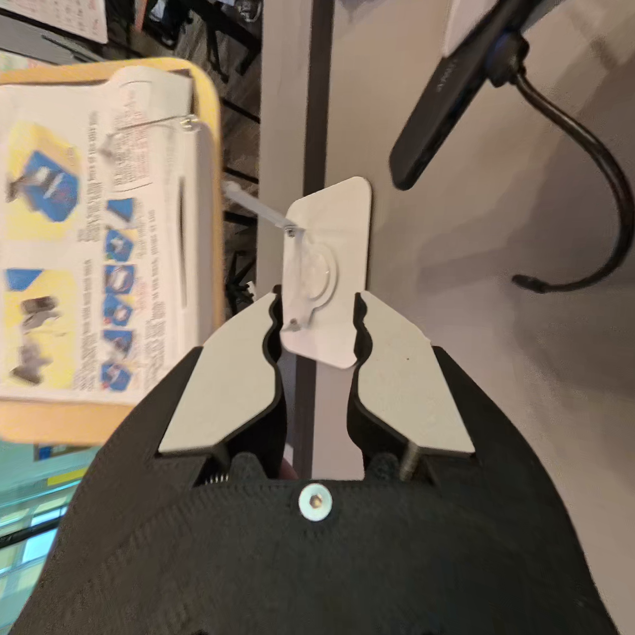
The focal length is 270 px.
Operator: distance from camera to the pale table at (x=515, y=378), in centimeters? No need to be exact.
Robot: 20 cm
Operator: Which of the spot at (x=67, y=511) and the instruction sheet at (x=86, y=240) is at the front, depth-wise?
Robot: The spot at (x=67, y=511)
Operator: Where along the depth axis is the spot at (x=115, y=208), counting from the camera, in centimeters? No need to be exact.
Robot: 23 cm
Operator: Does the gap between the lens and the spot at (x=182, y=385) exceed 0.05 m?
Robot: Yep
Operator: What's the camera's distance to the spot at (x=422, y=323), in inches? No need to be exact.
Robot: 10 in
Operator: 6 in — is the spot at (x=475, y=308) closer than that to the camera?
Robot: Nope
